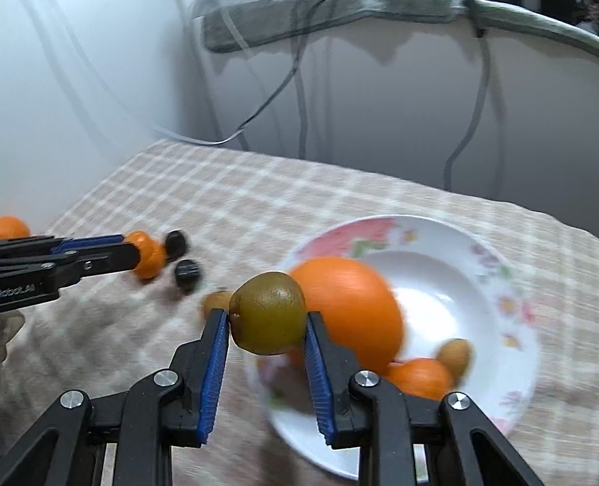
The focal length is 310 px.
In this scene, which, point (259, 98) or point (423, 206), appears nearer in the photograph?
point (423, 206)

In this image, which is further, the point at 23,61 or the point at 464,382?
the point at 23,61

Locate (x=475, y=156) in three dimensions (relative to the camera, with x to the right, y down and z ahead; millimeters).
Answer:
(261, -123, 393)

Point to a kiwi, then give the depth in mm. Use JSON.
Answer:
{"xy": [268, 313], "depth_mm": 105}

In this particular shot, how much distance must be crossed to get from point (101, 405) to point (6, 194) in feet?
1.41

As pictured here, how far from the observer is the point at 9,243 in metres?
0.16

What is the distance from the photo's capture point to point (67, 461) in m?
0.04

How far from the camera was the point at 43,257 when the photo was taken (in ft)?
0.44

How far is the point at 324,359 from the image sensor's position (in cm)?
8.9

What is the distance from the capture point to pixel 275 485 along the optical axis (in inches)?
5.19

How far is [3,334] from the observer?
12.2 cm

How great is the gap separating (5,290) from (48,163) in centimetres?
35.2

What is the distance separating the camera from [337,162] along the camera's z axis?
537mm

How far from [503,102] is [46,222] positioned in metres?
0.67

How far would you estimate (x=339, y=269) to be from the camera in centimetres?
15.2

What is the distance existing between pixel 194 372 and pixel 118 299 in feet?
0.68

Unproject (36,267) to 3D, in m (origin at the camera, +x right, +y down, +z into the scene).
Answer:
(-0.132, 0.013, 0.116)

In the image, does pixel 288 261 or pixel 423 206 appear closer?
pixel 288 261
